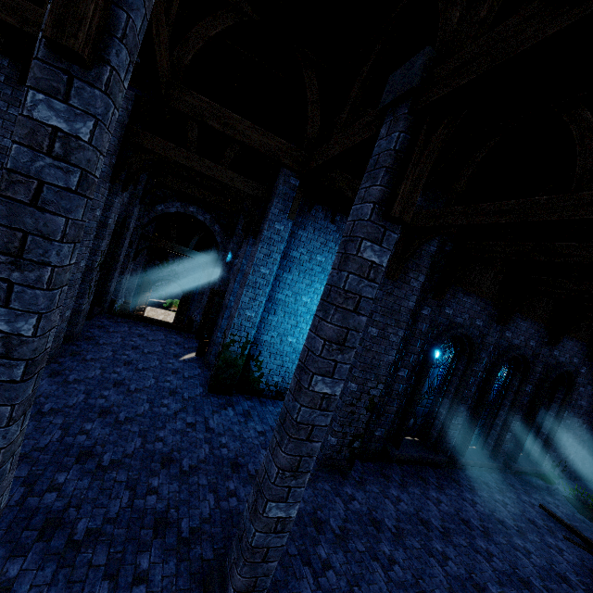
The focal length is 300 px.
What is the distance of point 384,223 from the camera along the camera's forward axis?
3.35 meters

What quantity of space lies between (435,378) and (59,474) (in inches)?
393

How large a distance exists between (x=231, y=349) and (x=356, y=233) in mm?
7392

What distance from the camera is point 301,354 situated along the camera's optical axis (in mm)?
3742

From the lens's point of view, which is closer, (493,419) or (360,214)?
(360,214)

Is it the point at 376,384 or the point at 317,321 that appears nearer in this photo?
the point at 317,321

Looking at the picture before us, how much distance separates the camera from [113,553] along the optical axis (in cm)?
421

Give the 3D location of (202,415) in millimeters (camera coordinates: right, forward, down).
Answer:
(-2659, 8383, 3366)

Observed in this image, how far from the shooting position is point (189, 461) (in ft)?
21.1

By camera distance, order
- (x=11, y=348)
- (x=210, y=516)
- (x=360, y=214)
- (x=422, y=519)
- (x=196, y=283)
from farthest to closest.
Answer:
(x=196, y=283)
(x=422, y=519)
(x=210, y=516)
(x=360, y=214)
(x=11, y=348)

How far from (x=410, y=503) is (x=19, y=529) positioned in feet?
26.1

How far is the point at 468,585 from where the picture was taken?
580 centimetres

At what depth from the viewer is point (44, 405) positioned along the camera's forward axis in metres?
6.61

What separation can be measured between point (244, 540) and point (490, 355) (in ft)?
32.0

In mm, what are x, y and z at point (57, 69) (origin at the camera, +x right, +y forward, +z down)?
(-1748, 2172, -1659)

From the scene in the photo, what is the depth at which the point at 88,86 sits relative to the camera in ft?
7.38

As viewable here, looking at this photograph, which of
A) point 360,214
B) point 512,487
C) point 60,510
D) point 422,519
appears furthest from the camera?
point 512,487

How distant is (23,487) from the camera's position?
15.3 ft

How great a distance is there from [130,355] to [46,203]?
949 cm

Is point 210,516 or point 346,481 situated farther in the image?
point 346,481

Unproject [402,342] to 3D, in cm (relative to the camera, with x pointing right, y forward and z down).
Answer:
(310, 866, 134)

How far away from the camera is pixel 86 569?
3.92 meters

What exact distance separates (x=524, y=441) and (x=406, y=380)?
21.6 feet
